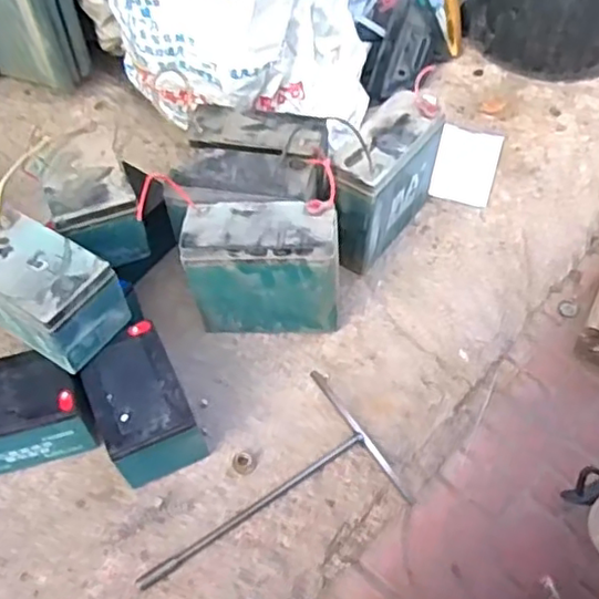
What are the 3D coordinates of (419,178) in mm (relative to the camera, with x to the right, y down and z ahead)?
(163, -160, 978)

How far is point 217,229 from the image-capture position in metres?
0.81

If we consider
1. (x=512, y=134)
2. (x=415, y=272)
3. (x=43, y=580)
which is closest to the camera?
(x=43, y=580)

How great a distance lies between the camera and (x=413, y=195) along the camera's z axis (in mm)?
994

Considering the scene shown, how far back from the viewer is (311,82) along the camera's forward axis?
1.07 meters

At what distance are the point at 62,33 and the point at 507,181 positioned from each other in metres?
0.72

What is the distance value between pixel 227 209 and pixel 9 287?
0.26 m

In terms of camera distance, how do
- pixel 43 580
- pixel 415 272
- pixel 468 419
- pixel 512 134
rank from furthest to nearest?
1. pixel 512 134
2. pixel 415 272
3. pixel 468 419
4. pixel 43 580

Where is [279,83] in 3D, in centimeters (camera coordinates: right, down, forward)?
(-2.9, -30.7, 104.8)

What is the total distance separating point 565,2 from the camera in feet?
3.73

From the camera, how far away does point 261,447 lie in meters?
0.81

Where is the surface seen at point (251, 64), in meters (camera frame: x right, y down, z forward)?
(-0.064, -0.306, 0.965)

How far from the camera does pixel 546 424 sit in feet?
2.87

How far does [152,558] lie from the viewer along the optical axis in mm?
733

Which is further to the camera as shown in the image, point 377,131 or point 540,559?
point 377,131

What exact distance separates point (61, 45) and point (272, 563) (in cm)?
84.2

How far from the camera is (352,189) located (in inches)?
34.40

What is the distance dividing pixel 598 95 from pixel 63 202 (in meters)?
0.90

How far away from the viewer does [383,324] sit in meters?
0.92

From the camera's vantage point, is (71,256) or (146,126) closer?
(71,256)

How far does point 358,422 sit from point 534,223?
43.3 cm

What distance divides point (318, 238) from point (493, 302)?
0.966ft

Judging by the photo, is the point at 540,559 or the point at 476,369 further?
the point at 476,369
